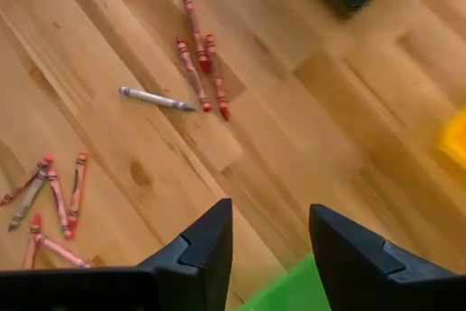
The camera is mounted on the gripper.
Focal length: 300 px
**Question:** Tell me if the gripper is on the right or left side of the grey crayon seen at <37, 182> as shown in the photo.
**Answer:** Right.

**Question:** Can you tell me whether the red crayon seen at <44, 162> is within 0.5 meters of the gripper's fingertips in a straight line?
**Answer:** Yes.

